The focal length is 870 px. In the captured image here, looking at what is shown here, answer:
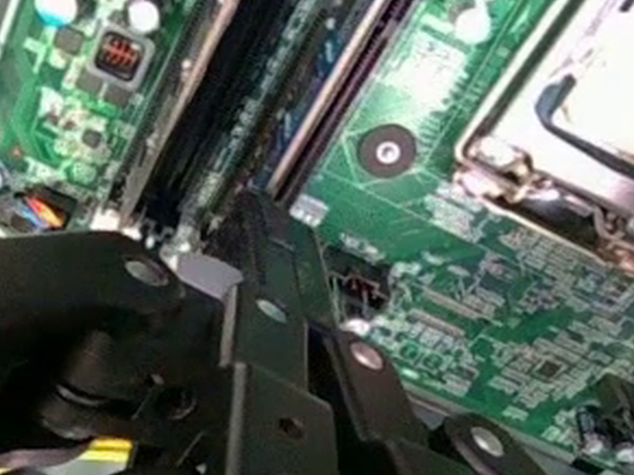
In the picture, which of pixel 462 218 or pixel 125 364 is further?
pixel 462 218

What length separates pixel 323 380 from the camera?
126 millimetres

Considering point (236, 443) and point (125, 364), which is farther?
point (125, 364)

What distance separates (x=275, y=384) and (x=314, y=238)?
0.208 feet

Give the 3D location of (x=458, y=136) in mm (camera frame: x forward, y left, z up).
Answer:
(183, -28, 20)

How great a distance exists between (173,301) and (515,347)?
0.382 feet

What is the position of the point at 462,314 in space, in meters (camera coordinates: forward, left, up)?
(0.207, -0.033, -0.018)

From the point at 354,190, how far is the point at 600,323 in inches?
2.66

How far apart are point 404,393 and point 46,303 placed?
55mm

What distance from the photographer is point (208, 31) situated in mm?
155

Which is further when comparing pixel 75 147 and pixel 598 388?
pixel 598 388

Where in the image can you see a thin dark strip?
(236, 31)

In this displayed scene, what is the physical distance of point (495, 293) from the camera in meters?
0.20

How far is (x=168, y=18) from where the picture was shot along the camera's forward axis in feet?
0.53

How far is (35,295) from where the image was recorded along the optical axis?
3.90 inches

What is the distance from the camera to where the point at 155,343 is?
4.45 inches

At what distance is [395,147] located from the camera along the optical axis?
18.5cm

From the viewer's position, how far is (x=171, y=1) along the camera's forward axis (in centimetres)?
15.9
